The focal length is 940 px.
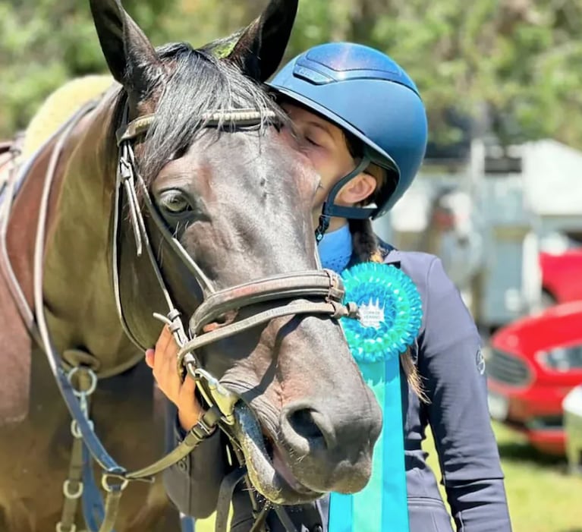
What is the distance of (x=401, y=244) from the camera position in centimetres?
1395

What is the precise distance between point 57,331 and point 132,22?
99 cm

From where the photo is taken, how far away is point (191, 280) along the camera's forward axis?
6.39 ft

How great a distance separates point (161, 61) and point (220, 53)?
0.15 meters

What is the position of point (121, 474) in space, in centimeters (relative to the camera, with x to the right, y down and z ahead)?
(-47, 58, 261)

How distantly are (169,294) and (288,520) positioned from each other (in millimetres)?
568

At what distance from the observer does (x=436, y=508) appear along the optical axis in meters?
2.10

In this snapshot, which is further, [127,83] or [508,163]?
[508,163]

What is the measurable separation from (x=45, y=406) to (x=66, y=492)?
258 millimetres

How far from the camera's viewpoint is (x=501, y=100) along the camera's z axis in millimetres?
10758

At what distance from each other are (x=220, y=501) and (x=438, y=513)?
0.50m

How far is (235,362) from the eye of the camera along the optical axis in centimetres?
184

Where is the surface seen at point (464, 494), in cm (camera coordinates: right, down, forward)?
(38, 50, 207)

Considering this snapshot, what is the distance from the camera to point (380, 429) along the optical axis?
1.75 metres

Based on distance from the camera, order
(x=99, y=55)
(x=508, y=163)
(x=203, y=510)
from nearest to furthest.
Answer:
(x=203, y=510), (x=99, y=55), (x=508, y=163)

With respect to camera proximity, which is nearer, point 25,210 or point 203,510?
point 203,510

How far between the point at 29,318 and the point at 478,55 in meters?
8.49

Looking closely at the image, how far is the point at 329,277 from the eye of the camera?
1.85m

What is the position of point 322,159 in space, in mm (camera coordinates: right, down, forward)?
(75, -255, 2252)

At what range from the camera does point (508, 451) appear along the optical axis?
298 inches

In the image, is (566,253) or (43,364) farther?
(566,253)

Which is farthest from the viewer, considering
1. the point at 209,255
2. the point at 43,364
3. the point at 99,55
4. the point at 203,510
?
the point at 99,55

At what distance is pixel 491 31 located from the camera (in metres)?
10.3
